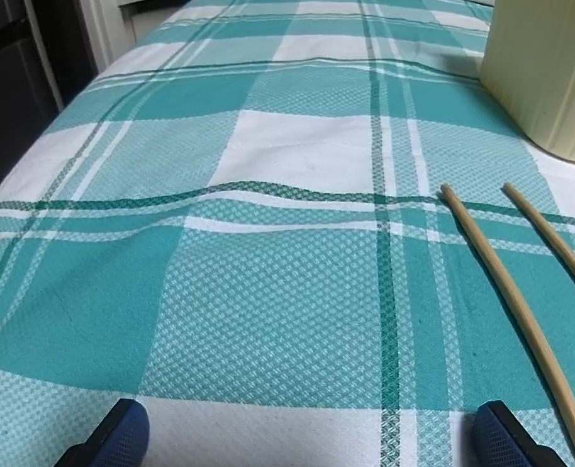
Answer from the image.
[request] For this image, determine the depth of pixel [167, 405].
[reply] about 10.6 centimetres
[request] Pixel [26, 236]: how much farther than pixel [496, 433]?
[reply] about 8.4 centimetres
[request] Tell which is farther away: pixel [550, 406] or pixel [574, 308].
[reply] pixel [574, 308]
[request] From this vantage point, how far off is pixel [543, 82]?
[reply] about 18.6 centimetres
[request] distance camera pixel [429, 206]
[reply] about 16.3 centimetres
